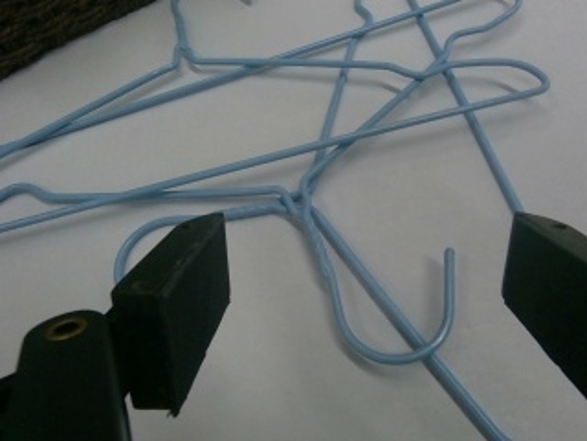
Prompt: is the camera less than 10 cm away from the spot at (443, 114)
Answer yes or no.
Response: no

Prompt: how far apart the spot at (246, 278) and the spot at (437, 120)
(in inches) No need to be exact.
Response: around 6 in

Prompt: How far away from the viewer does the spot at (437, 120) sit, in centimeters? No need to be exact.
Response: around 23 cm

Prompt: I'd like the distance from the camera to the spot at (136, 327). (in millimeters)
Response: around 70 mm

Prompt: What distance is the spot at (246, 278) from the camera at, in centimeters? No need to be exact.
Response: around 19 cm

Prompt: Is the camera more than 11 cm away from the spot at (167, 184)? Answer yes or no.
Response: yes

